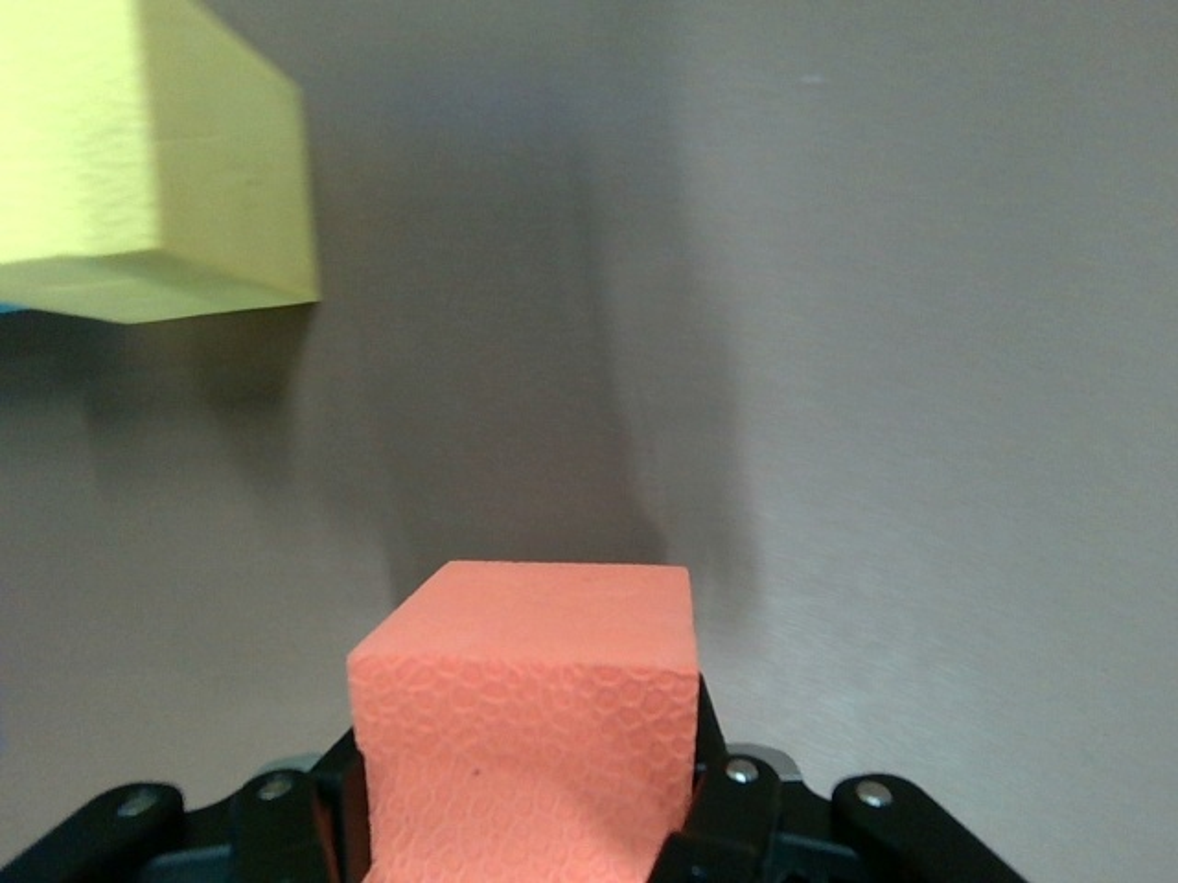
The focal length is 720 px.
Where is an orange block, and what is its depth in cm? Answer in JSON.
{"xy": [525, 690], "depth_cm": 11.5}
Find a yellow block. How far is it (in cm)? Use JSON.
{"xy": [157, 201], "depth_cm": 13.8}
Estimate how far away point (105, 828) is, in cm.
10.0
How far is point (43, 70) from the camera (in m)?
0.139
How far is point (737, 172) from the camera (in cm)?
18.6
